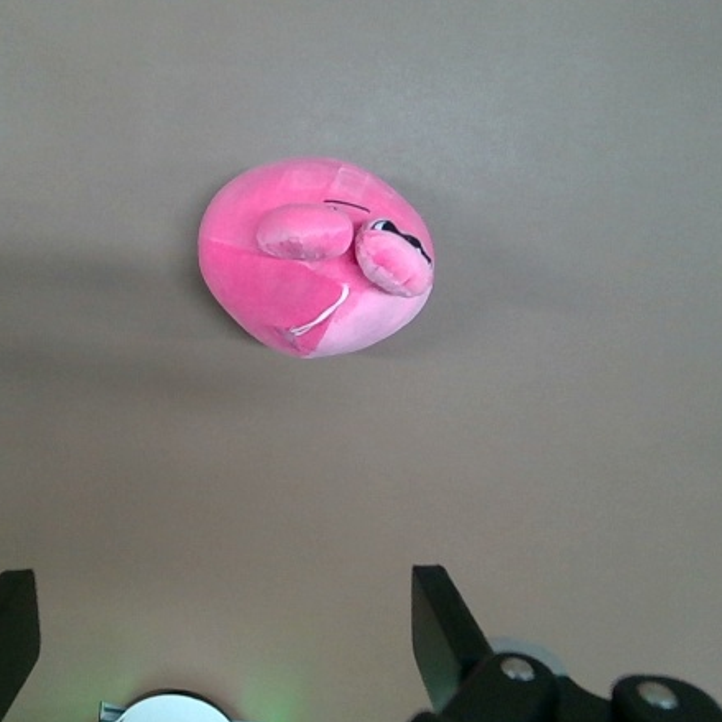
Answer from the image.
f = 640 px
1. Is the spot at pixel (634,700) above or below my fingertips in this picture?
below
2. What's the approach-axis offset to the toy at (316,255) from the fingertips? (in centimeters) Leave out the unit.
24
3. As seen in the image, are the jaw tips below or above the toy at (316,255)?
below
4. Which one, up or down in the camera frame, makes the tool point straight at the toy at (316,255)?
up
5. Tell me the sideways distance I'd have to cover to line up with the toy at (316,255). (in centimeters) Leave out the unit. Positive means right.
+4
